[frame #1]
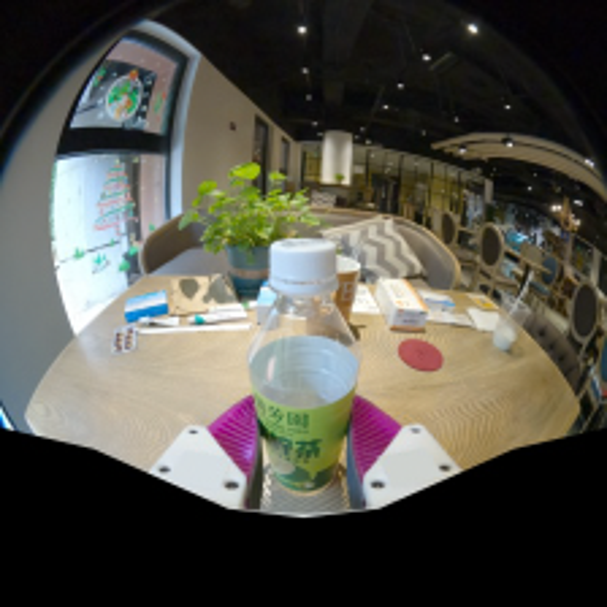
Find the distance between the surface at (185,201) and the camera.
62.8 inches
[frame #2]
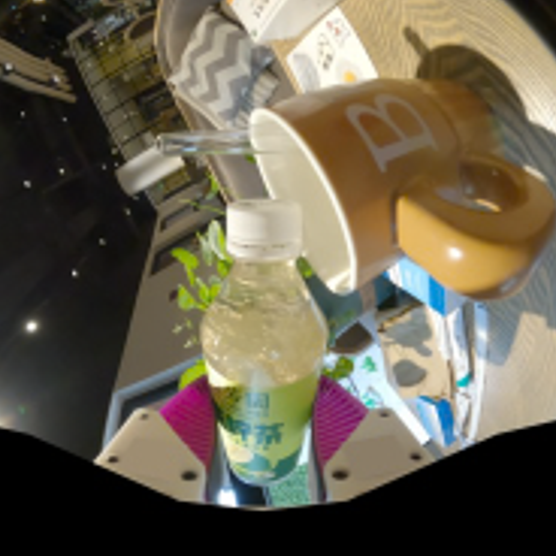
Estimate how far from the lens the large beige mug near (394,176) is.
2.8 inches
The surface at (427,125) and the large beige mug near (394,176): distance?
1.3 inches
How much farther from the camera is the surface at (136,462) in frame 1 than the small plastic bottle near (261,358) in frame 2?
2.6 inches
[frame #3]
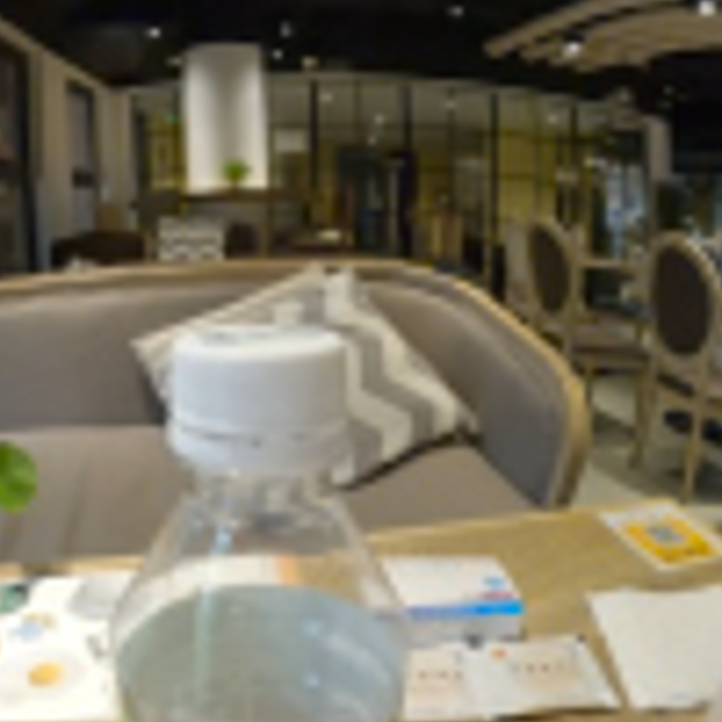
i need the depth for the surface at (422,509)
38.2 inches
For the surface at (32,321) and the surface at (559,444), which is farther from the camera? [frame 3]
The surface at (32,321)
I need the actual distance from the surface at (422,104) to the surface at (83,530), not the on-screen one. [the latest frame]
227.1 inches
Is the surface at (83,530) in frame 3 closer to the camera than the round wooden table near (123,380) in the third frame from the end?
Nope
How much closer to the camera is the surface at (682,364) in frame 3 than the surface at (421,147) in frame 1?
85.7 inches
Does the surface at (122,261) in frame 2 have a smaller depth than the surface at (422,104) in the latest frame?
Yep
